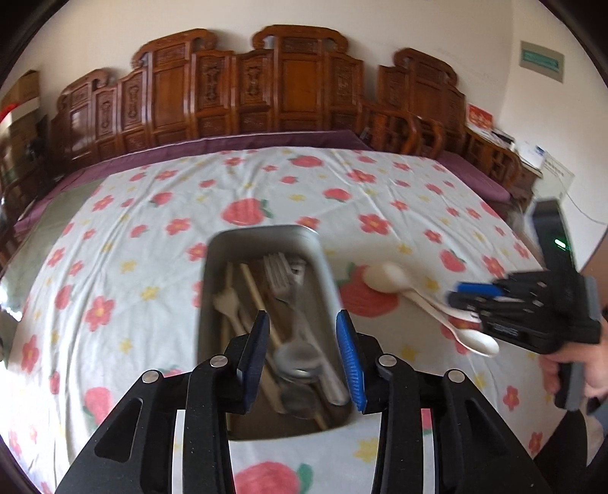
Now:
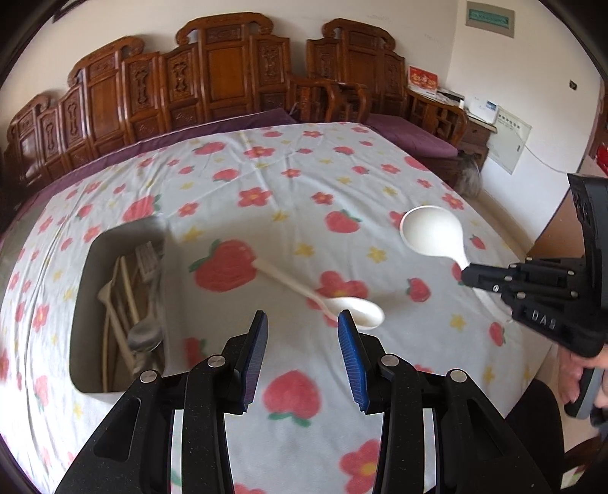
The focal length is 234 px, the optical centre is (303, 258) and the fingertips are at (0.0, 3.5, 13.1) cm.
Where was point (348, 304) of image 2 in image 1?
[472, 335]
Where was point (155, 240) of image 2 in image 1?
[290, 253]
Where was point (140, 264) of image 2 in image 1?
[269, 276]
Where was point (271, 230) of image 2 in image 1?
[400, 261]
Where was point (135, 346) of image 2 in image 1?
[292, 375]
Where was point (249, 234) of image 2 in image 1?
[381, 261]
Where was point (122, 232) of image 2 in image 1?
[250, 236]
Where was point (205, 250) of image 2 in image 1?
[342, 272]
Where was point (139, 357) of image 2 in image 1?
[283, 387]
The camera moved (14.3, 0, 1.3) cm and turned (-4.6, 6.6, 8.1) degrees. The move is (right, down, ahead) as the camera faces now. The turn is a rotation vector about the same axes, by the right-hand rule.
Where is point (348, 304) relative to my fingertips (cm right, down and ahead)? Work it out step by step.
In image 1: (472, 335)
Lens distortion: too large to triangulate
Depth by eye ≈ 23.6 cm
Right of the camera = (x - centre x) * depth / focal length = (348 - 303) * 23.6 / 234 = 4.5 cm
Down from the camera = (y - centre y) * depth / focal length = (304 - 258) * 23.6 / 234 = 4.6 cm
From the fingertips = (right, down, depth) - fingertips = (4.5, 4.6, 23.6) - (0.0, 3.5, 13.1) = (4.5, 1.1, 10.5) cm
Would the fingertips close on that exact spot? no
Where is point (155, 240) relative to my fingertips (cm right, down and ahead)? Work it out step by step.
In image 1: (290, 253)
Lens distortion: too large to triangulate
Depth by eye ≈ 26.7 cm
Right of the camera ≈ -19.8 cm
Down from the camera ≈ -2.4 cm
From the fingertips = (right, down, depth) - fingertips = (-19.8, -2.4, 26.7) - (0.0, 3.5, 13.1) = (-19.8, -5.9, 13.6) cm
Would the fingertips close on that exact spot? no
